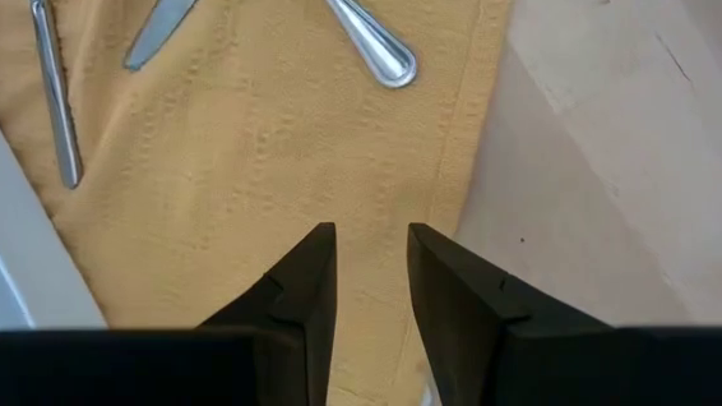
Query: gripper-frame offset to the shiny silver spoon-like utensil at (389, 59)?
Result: 1.7 cm to the right / 3.8 cm up / 11.6 cm forward
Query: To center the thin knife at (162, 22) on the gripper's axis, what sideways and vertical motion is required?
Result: 10.6 cm to the left / 5.5 cm up
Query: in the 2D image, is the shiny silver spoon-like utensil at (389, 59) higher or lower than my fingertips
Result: higher
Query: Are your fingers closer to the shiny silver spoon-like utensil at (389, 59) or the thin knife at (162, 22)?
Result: shiny silver spoon-like utensil
